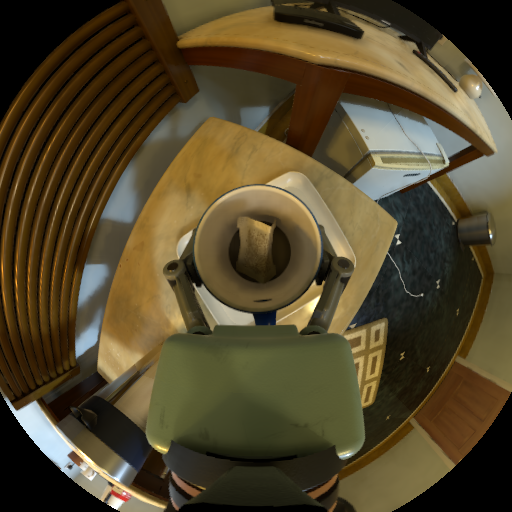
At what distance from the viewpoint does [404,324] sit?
0.766m

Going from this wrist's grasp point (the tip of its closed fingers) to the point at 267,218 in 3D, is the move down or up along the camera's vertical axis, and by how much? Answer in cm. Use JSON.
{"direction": "up", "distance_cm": 2.6}

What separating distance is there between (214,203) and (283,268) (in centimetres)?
11.3

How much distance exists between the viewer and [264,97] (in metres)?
0.524

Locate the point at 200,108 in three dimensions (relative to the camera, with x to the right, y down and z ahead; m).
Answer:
(-0.146, -0.388, 0.327)

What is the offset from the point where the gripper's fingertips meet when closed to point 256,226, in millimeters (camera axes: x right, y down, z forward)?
(-1, -14, 13)

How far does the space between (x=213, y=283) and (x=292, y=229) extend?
83mm

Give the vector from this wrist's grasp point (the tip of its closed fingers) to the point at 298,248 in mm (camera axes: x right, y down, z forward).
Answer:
(36, 5, 14)

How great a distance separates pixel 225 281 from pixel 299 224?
71mm

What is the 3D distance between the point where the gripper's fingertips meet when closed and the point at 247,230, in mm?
28

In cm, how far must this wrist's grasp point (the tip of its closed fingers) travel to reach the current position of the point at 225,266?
4.5

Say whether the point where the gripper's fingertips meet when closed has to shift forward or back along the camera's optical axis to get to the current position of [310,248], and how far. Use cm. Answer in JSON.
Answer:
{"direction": "back", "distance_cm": 2.2}

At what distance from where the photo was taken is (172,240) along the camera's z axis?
0.302 metres

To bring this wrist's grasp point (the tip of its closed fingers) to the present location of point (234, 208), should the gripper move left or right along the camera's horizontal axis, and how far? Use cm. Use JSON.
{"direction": "left", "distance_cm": 1.8}

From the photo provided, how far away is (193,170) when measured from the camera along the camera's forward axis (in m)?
0.301

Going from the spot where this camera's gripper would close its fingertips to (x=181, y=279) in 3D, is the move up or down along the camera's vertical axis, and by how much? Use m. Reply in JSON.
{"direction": "down", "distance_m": 0.025}

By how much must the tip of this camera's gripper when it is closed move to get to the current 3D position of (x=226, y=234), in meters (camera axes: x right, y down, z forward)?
(-0.030, -0.009, 0.027)

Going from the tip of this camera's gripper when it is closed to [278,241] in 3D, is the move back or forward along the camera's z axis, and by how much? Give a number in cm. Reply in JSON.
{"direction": "forward", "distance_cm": 5.3}

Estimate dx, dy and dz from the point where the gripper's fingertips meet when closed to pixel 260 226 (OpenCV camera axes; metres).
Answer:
(0.002, -0.014, 0.010)

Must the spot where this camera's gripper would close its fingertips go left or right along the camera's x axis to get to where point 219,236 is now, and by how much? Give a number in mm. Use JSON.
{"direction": "left", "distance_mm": 32}
